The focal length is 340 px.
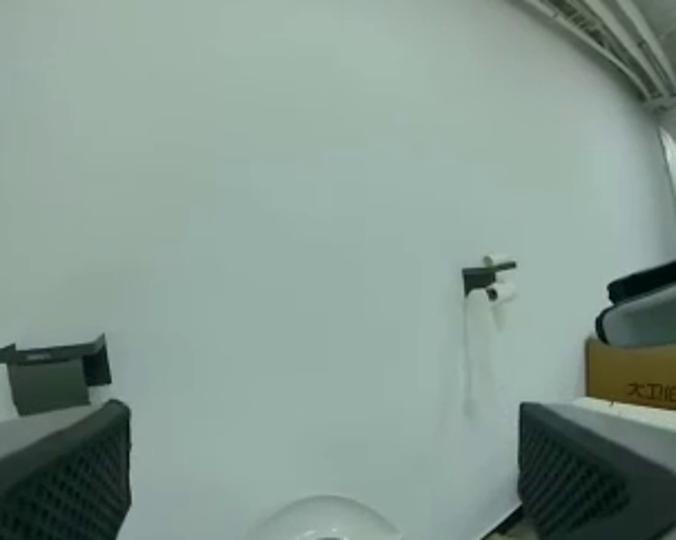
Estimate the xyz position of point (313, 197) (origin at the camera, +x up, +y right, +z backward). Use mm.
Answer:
(173, -58, -784)

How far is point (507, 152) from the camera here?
1212 millimetres

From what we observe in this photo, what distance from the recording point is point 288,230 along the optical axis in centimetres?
74.8

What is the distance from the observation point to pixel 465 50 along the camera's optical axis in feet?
3.786

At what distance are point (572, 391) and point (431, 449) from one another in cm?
95.7

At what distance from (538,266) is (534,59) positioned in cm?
115.4

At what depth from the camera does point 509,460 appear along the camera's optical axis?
43.72 inches

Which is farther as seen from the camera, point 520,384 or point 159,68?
point 520,384

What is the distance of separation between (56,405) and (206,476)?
33.8 cm

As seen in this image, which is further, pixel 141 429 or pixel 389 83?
pixel 389 83

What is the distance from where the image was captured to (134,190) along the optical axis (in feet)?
1.937

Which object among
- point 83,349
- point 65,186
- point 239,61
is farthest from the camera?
point 239,61

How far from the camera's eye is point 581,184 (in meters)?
1.558

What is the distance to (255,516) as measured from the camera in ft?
2.160

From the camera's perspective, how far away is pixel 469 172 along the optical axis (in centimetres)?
108.0

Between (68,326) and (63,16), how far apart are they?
68.4 centimetres

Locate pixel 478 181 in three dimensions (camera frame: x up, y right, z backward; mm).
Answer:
(306, 493, -1100)

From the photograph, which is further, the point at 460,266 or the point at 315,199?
the point at 460,266

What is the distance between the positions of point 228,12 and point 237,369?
86.9cm

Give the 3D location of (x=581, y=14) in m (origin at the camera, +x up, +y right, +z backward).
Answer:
(1.741, 1.696, -1.659)

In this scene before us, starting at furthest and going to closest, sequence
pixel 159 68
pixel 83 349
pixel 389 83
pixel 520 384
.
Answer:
pixel 520 384, pixel 389 83, pixel 159 68, pixel 83 349

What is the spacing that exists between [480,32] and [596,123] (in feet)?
4.125

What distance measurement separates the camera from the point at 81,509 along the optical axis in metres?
0.072
